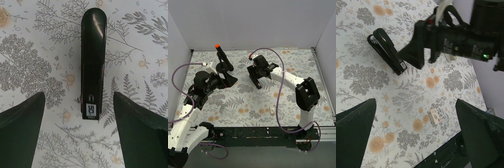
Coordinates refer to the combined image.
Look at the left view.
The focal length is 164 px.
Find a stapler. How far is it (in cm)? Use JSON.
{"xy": [93, 56], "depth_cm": 19.2}
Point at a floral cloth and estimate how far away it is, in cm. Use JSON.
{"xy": [9, 56], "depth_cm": 25.1}
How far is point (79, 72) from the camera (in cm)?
24.8
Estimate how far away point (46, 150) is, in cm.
27.1
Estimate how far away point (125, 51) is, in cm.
23.9
